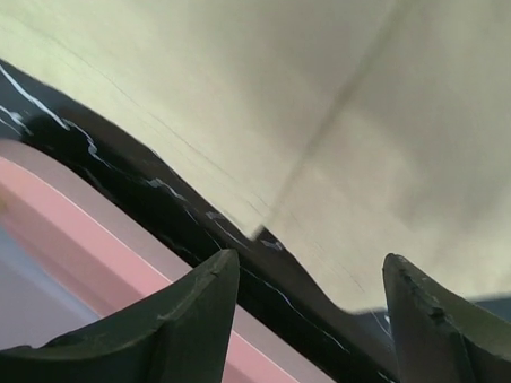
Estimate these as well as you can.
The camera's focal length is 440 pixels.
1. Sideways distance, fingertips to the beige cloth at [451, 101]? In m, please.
0.042 m to the right
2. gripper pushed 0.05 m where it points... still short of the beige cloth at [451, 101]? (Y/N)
N
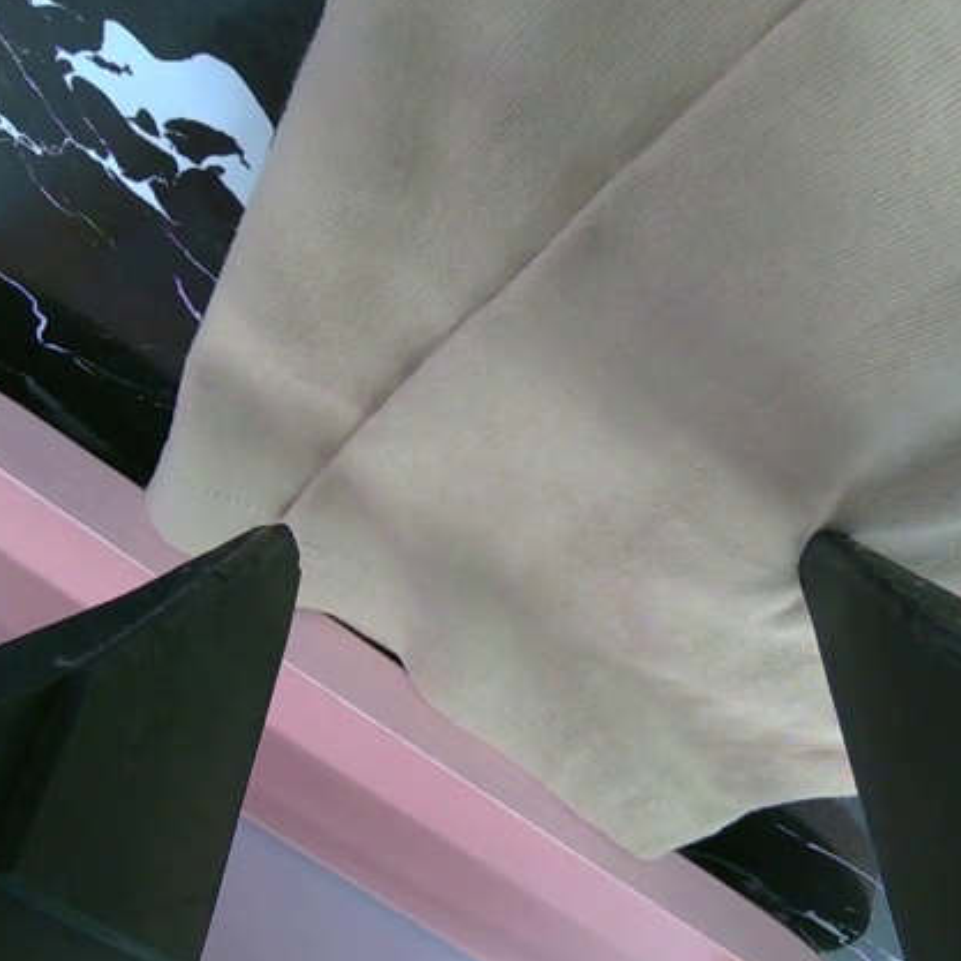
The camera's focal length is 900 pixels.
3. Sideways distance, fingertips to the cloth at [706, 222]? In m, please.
0.020 m to the right
